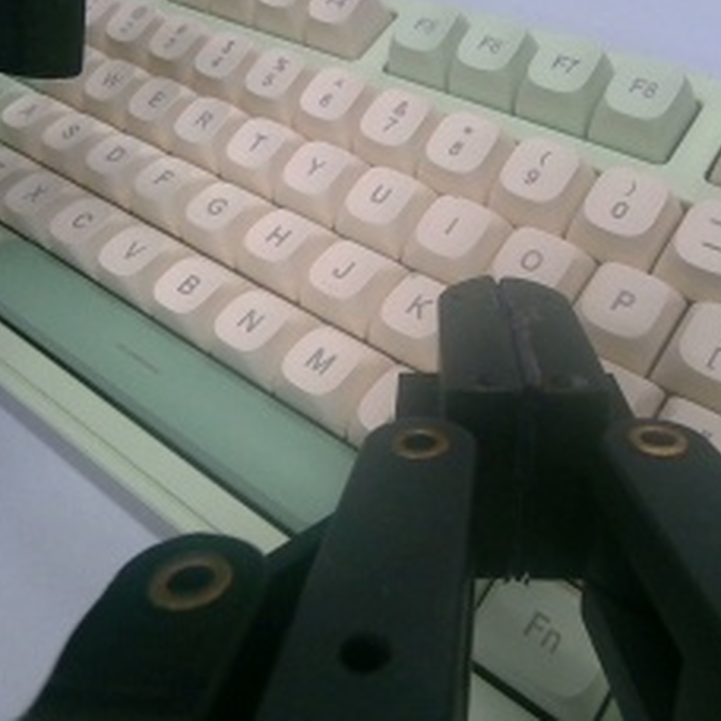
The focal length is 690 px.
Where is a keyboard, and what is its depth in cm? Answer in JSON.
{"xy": [175, 229], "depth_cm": 15.9}
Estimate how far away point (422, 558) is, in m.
0.058
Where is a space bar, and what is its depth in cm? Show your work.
Position in the image: (251, 444)
Opposite edges: (133, 416), (182, 342)
Span in pixels = sqrt((182 - 133)^2 + (416 - 342)^2) = 89 px
Physical span: about 1.7 cm
Depth = focal length * physical span / span in pixels = 690 * 1.7 / 89 = 13.2 cm
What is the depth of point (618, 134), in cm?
14.5
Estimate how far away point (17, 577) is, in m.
0.148
